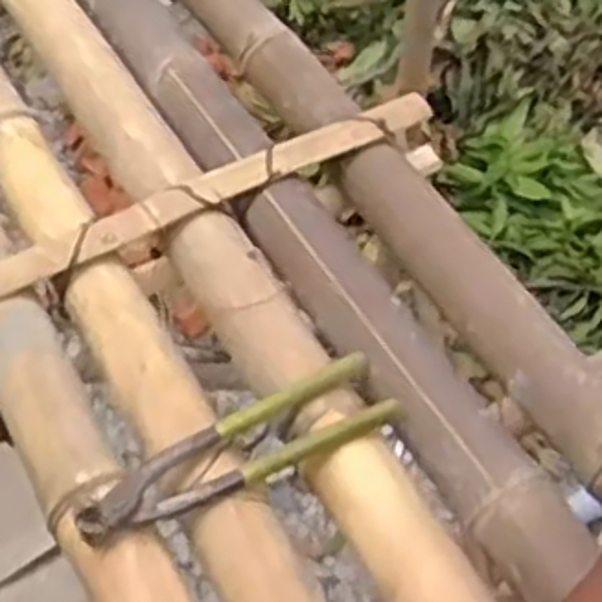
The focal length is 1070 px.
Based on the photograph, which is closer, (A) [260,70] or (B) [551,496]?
(B) [551,496]

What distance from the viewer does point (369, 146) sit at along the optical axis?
90.7cm

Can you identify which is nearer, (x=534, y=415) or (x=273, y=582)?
(x=273, y=582)

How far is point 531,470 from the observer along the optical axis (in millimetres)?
715

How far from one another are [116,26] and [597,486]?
2.134ft

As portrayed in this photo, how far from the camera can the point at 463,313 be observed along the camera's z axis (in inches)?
32.31

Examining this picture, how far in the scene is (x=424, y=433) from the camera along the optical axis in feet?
2.480

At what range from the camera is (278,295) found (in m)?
0.834

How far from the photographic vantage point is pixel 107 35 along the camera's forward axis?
3.515 ft

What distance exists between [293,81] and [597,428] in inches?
17.11

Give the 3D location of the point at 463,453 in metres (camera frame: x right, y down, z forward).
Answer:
(0.110, 0.102, 0.734)

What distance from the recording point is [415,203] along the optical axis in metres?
0.870

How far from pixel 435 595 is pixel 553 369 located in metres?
0.186

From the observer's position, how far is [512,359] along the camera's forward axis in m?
0.793

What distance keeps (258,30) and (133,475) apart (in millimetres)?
491

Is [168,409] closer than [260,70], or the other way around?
[168,409]

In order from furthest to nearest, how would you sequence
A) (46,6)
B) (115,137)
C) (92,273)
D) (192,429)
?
(46,6)
(115,137)
(92,273)
(192,429)

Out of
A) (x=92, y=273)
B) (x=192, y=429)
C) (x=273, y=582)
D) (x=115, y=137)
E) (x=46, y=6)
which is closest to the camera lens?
(x=273, y=582)

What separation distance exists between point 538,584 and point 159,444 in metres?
0.273

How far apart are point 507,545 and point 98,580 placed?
26.2 cm

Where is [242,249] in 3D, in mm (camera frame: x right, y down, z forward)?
(-47, -41, 857)

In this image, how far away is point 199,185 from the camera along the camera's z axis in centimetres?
87.8

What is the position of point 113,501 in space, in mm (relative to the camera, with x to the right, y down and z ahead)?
(-120, 127, 706)
